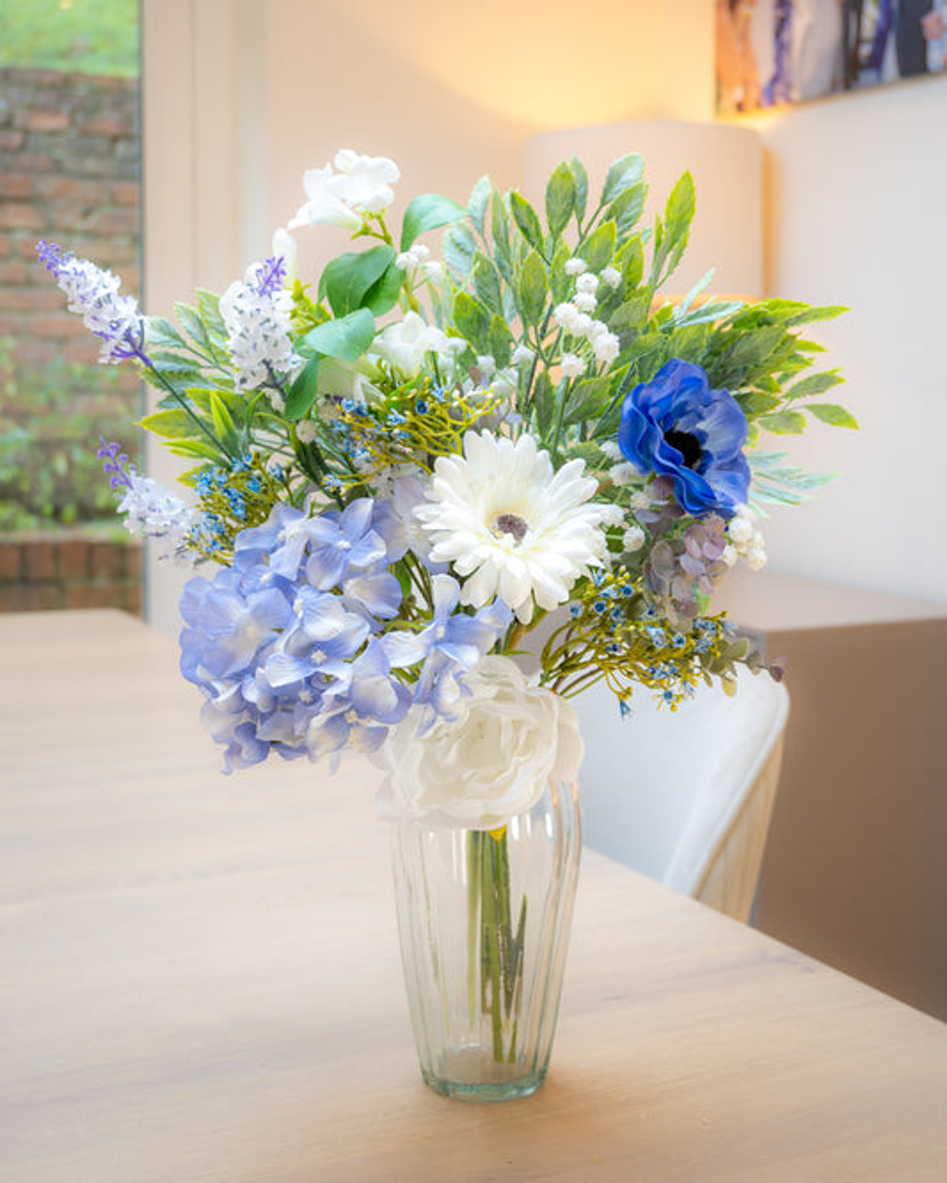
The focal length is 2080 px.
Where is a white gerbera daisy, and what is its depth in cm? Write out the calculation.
Pixel: (512, 523)
Endpoints: (436, 464), (583, 574)
Size in pixels = √((583 - 436)² + (574 - 464)²) = 184 px
True size ≈ 9.1 cm
Depth = focal length × true size / size in pixels = 2080 × 9.1 / 184 = 102.9 cm
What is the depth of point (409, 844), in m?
1.126
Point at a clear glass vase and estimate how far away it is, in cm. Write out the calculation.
Pixel: (485, 944)
Endpoints: (471, 1100), (549, 787)
Size in pixels = √((549 - 471)² + (1100 - 787)²) = 323 px
True size ≈ 17.5 cm
Depth = focal length × true size / size in pixels = 2080 × 17.5 / 323 = 112.7 cm
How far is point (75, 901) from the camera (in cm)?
147.4
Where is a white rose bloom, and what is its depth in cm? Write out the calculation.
Pixel: (480, 754)
Endpoints: (379, 803), (572, 709)
Size in pixels = √((572 - 379)² + (803 - 709)²) = 215 px
True size ≈ 11.0 cm
Depth = focal length × true size / size in pixels = 2080 × 11.0 / 215 = 106.4 cm
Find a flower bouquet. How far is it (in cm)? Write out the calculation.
Pixel: (459, 535)
Endpoints: (459, 1089), (487, 180)
Size in pixels = √((487 - 459)² + (1089 - 180)²) = 909 px
True size ≈ 47.3 cm
Depth = focal length × true size / size in pixels = 2080 × 47.3 / 909 = 108.2 cm
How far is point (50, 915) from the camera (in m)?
1.446
